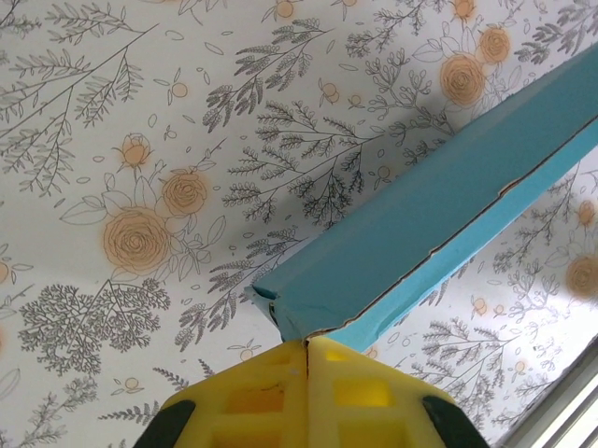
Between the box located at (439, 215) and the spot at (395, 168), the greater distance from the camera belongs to the spot at (395, 168).
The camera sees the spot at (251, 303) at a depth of 0.246 metres.
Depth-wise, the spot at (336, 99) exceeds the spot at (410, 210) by 0.127 metres.
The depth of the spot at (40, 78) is 0.210 metres.
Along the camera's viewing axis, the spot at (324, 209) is 0.255 metres out.
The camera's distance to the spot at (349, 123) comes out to 0.257 metres.
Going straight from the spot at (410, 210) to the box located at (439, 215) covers 0.010 metres.
